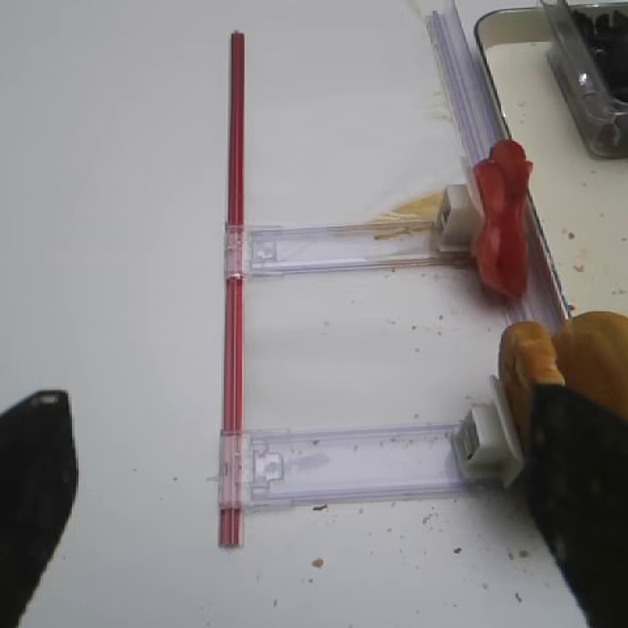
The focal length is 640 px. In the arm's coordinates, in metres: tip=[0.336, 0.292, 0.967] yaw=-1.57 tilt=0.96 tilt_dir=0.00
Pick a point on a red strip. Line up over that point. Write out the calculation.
Red strip: at (232, 288)
Spot straight below the gripper: (295, 599)
Error right in the picture ≈ -0.038 m
Error up in the picture ≈ 0.172 m
Picture right, in the arm's axes = (cos(yaw), sin(yaw)) = (cos(-1.57), sin(-1.57)) = (0.001, -1.000)
Picture up, in the arm's axes = (-sin(yaw), cos(yaw)) = (1.000, 0.001)
Move = error right × picture right + error up × picture up = -0.038 × (0.001, -1.000) + 0.172 × (1.000, 0.001) = (0.172, 0.038) m
Goal = tip + move = (0.336, 0.292) + (0.172, 0.038) = (0.508, 0.330) m
Length of the move = √(0.172² + 0.038²) = 0.176 m
Lined up before the move (within 0.02 m)? 0.176 ≥ 0.02, so no
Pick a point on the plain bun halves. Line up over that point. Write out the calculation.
Plain bun halves: at (594, 373)
Spot straight below the gripper: (295, 599)
Error right in the picture ≈ 0.128 m
Error up in the picture ≈ 0.077 m
Picture right, in the arm's axes = (cos(yaw), sin(yaw)) = (cos(-1.57), sin(-1.57)) = (0.001, -1.000)
Picture up, in the arm's axes = (-sin(yaw), cos(yaw)) = (1.000, 0.001)
Move = error right × picture right + error up × picture up = 0.128 × (0.001, -1.000) + 0.077 × (1.000, 0.001) = (0.077, -0.128) m
Goal = tip + move = (0.336, 0.292) + (0.077, -0.128) = (0.413, 0.164) m
Length of the move = √(0.077² + (-0.128)²) = 0.149 m
Lined up before the move (within 0.02 m)? 0.149 ≥ 0.02, so no
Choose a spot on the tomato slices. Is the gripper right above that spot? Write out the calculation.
Tomato slices: at (501, 217)
Spot straight below the gripper: (295, 599)
Error right in the picture ≈ 0.113 m
Error up in the picture ≈ 0.179 m
Picture right, in the arm's axes = (cos(yaw), sin(yaw)) = (cos(-1.57), sin(-1.57)) = (0.001, -1.000)
Picture up, in the arm's axes = (-sin(yaw), cos(yaw)) = (1.000, 0.001)
Move = error right × picture right + error up × picture up = 0.113 × (0.001, -1.000) + 0.179 × (1.000, 0.001) = (0.179, -0.113) m
Goal = tip + move = (0.336, 0.292) + (0.179, -0.113) = (0.515, 0.179) m
Length of the move = √(0.179² + (-0.113)²) = 0.212 m
Lined up (within 0.02 m)? 0.212 ≥ 0.02, so no
